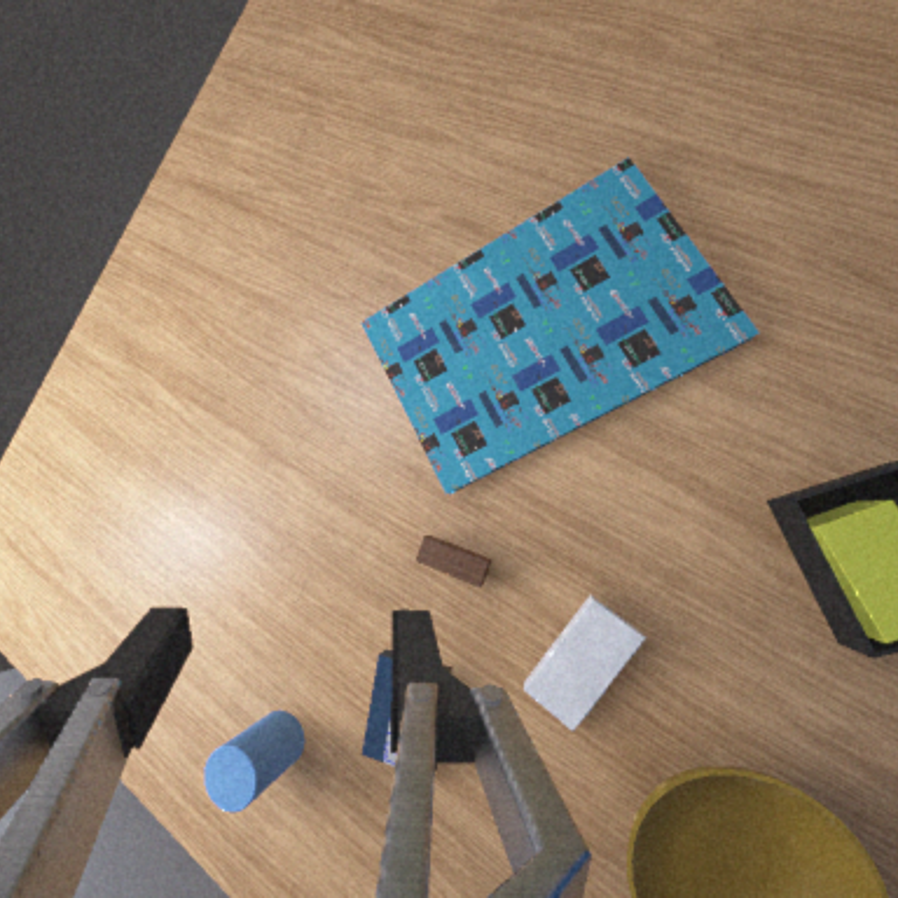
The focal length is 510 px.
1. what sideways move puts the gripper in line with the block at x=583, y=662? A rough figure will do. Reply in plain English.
From here, 158 millimeters to the right.
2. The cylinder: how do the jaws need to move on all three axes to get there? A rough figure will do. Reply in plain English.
Roughly 69 millimeters to the left, 233 millimeters down and 144 millimeters forward.
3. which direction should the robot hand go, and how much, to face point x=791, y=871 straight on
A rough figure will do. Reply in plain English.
Just 274 millimeters to the right and 255 millimeters down.
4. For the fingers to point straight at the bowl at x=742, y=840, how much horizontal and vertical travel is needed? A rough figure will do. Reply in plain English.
Translate 250 millimeters to the right and 248 millimeters down.
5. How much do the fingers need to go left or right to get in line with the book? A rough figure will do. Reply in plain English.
From here, 150 millimeters to the right.
